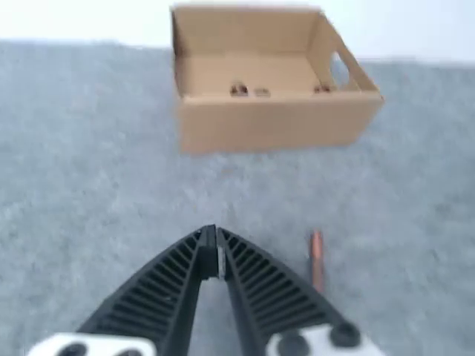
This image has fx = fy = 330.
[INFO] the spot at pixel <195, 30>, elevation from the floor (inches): 1.4
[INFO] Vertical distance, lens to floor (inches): 9.6
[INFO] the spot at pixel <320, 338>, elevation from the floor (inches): 6.7
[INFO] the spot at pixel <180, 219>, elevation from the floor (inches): 0.0
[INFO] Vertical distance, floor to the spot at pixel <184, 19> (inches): 1.9
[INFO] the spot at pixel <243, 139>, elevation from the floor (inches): 0.7
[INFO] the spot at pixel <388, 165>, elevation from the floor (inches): 0.0
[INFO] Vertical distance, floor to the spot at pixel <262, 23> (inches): 1.8
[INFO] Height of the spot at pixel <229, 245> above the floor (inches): 5.4
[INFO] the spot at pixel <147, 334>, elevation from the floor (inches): 6.3
